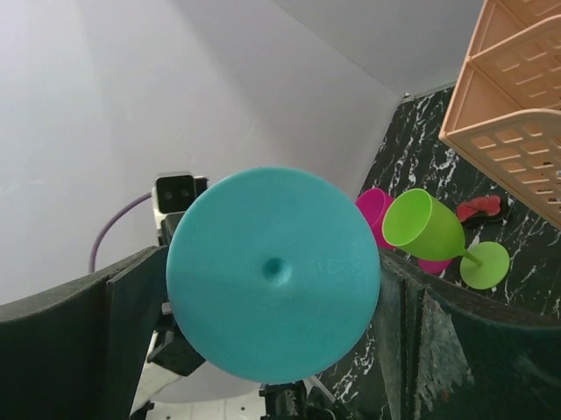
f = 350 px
| the green cup near [441, 232] left-right relation to gripper | right |
| the magenta cup near [374, 201] horizontal side vs hand | right |
| the green cup near [441, 232] offset from the fingertips along pointing direction | 163mm |
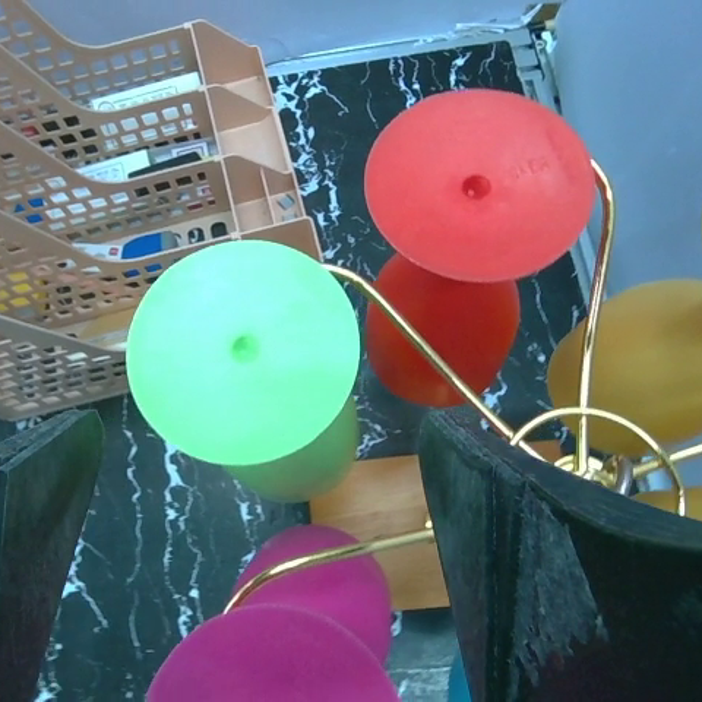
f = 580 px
| the base board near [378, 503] left-right relation to gripper | right |
| the base board offset from the fingertips along pointing direction | 122mm |
